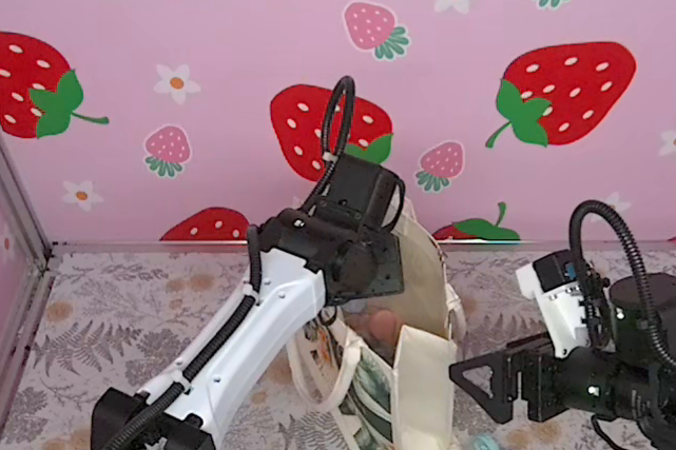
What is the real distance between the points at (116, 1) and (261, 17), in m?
0.178
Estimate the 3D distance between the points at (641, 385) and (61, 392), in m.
0.777
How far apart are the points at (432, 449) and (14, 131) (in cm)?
74.3
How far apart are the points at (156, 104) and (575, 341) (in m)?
0.686
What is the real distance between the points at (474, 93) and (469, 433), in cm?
46.9
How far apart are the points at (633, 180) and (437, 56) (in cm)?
38.1
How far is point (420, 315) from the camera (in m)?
0.983
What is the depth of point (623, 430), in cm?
102.3
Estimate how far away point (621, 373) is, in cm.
65.1
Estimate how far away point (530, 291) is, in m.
0.700
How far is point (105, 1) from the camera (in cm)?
95.8
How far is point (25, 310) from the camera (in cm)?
122.1
